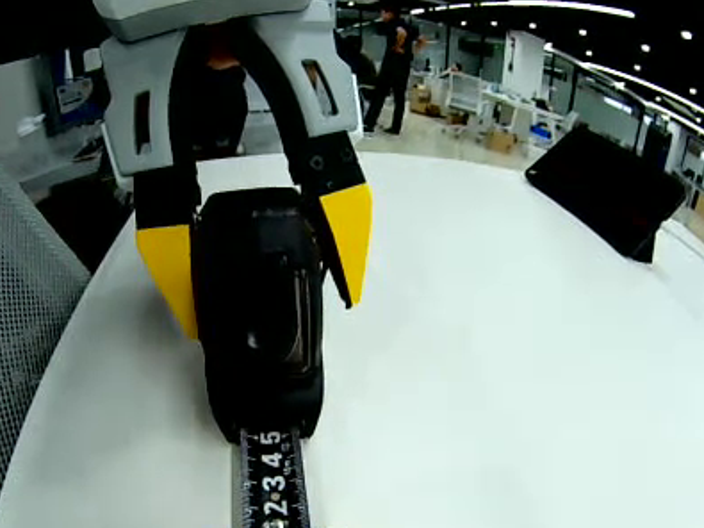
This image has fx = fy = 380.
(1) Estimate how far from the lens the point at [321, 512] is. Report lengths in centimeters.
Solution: roughly 12 cm
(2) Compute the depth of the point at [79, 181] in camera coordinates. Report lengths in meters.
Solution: roughly 0.83 m
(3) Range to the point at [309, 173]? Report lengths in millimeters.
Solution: roughly 139 mm
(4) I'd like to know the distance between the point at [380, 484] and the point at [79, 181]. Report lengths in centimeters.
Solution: roughly 107 cm
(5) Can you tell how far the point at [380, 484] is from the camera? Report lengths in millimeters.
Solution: roughly 129 mm
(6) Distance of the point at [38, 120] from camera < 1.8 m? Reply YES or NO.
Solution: YES
